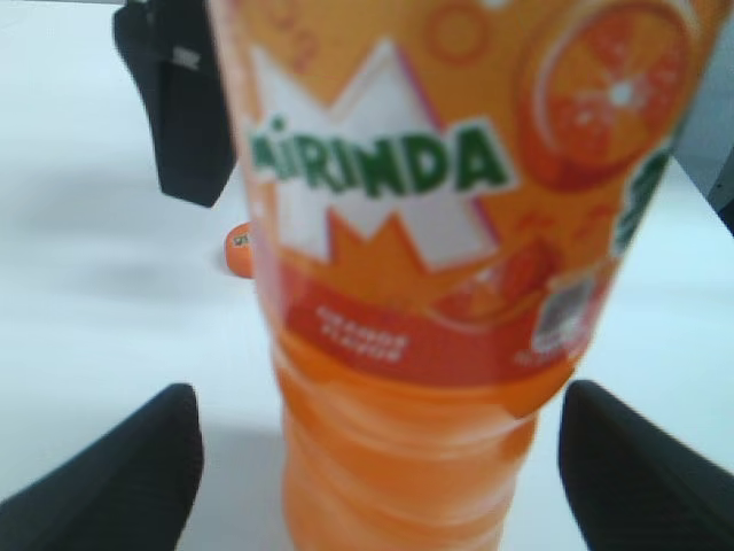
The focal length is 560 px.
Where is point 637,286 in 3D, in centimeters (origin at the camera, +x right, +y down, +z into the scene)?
(11.9, 1.3, 25.1)

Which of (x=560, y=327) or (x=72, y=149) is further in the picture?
(x=72, y=149)

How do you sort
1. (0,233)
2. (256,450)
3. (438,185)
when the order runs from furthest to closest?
(0,233)
(256,450)
(438,185)

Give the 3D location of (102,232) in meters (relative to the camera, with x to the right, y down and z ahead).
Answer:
(-0.119, -0.011, 0.257)

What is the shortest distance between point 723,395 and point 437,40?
0.21 metres

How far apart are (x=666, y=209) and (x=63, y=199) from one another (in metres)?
0.30

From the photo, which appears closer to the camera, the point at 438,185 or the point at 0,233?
the point at 438,185

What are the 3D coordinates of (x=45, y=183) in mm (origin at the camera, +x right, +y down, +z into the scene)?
(-159, -37, 282)

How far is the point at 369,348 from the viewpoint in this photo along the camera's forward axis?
0.07 m

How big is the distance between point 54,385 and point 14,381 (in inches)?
0.54

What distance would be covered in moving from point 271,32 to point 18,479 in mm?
171

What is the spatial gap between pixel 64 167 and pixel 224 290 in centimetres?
12.8

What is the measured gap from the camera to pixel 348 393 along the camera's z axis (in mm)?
83

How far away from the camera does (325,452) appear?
10.4cm

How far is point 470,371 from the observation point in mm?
74

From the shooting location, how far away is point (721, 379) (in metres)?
0.21

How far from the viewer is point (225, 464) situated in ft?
0.58

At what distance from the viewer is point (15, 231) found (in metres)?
0.25

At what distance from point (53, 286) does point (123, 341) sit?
0.148 feet

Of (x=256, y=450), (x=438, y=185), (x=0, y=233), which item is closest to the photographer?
(x=438, y=185)

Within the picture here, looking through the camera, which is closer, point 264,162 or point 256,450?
point 264,162

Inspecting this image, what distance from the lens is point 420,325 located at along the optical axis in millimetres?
68

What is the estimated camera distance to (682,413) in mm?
202
